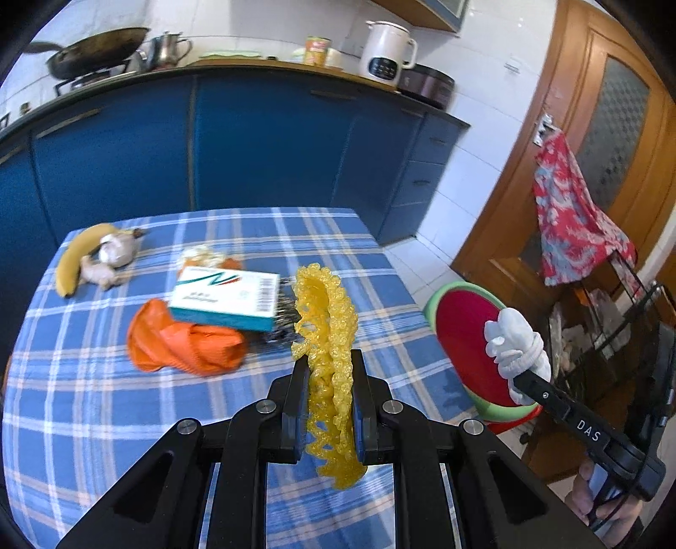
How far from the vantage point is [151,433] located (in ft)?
0.50

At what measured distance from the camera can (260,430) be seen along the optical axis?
0.07m

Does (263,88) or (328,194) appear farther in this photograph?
(328,194)

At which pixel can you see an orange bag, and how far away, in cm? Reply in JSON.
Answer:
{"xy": [181, 342], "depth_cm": 18.5}

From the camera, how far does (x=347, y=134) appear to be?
0.71 metres

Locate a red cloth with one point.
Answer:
(574, 219)

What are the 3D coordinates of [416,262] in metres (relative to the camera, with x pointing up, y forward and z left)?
(0.146, 1.382, -0.467)

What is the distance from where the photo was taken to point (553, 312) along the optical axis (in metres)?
0.78

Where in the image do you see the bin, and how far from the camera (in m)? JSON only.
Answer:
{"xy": [460, 333], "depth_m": 0.473}

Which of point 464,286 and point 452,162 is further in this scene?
point 452,162

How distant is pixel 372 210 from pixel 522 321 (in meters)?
0.97

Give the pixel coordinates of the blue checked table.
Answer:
(105, 401)

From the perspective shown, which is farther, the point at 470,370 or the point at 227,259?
the point at 470,370

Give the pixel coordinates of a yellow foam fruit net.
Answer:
[327,321]

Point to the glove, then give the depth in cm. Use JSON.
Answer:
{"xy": [513, 346], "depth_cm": 17.1}

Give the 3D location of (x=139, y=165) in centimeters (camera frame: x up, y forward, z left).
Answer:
(26.3, 39.8, 41.3)

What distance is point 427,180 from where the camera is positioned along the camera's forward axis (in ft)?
3.92

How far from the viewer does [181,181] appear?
1.628 feet

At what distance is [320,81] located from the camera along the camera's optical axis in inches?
20.34

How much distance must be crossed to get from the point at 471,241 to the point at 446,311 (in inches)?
40.06

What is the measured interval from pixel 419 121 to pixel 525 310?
1061mm

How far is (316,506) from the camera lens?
14.9 centimetres

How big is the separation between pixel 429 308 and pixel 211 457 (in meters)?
0.34
